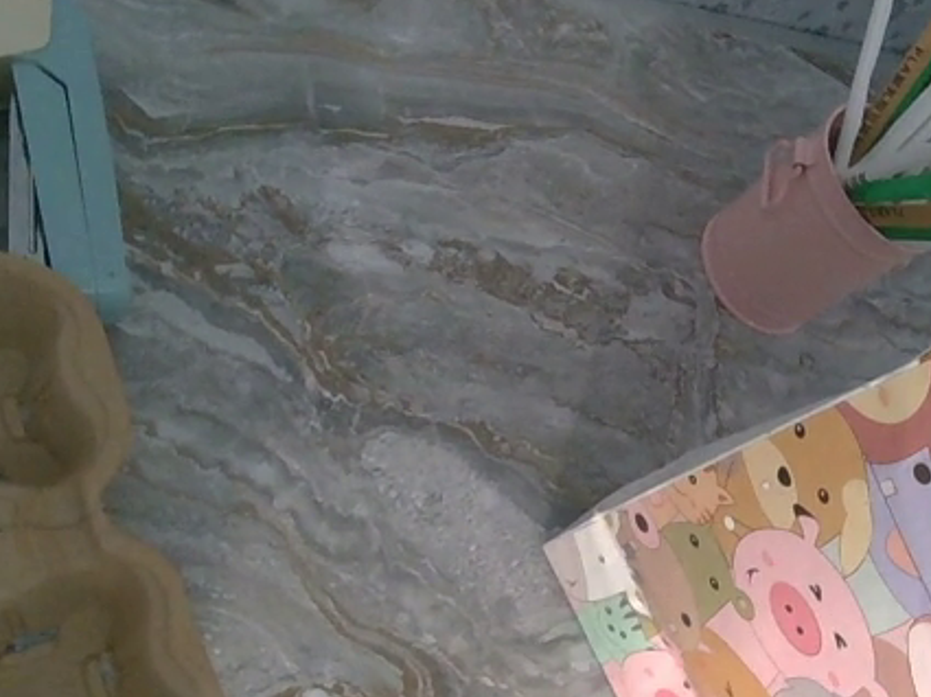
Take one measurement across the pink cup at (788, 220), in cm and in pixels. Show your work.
Physical size ≈ 8.7 cm
Edges: (763, 177), (837, 301)
Size in the image = sqrt((837 - 763)^2 + (301 - 177)^2) = 144 px
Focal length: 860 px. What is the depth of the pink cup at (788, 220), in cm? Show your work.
Depth = focal length * physical size / size in the image = 860 * 8.7 / 144 = 52.0 cm
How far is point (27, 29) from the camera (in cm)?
34.4
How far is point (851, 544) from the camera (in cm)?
26.4
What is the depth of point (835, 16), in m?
0.716
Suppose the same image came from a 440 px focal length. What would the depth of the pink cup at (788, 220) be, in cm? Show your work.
Depth = focal length * physical size / size in the image = 440 * 8.7 / 144 = 26.6 cm
